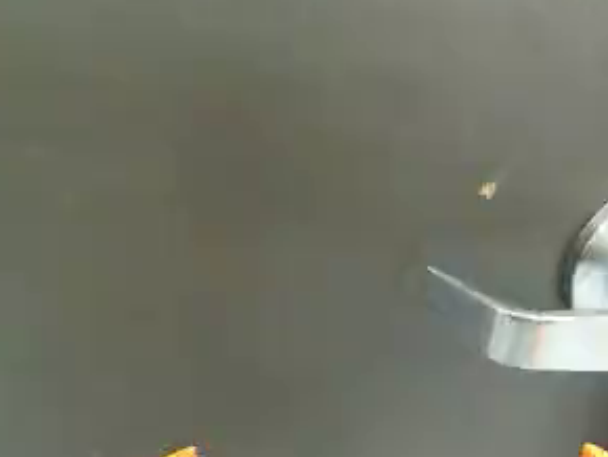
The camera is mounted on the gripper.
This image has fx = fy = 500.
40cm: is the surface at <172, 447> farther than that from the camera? No
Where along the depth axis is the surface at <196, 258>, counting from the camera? 22.5cm
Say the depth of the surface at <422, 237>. 22.5cm
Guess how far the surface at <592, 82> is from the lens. 20.7cm
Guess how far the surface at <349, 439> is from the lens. 26.2cm
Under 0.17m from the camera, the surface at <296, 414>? No
